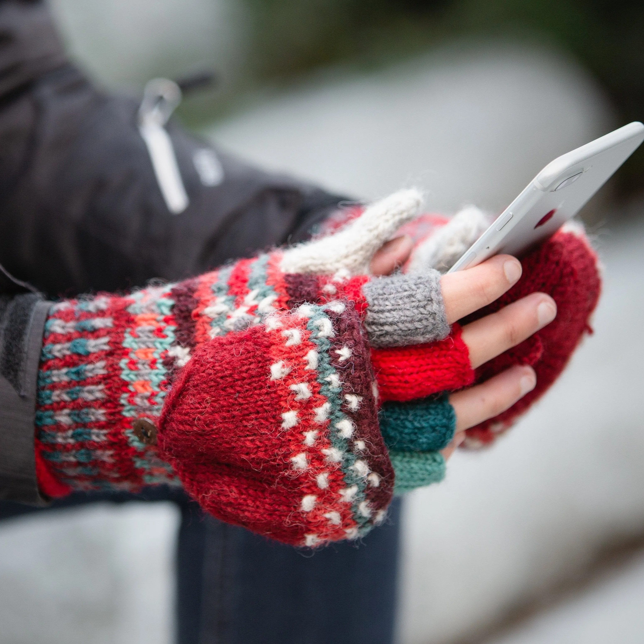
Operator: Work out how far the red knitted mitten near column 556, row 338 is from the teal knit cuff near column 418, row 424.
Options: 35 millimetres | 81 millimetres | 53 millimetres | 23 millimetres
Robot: 81 millimetres
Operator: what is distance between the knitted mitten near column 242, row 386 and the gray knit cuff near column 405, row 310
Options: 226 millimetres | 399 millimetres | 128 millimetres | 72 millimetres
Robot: 72 millimetres
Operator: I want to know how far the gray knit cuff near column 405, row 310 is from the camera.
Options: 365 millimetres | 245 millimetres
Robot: 365 millimetres
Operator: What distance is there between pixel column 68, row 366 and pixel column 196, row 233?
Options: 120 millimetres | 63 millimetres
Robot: 120 millimetres
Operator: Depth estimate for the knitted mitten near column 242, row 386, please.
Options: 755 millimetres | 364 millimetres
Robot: 364 millimetres
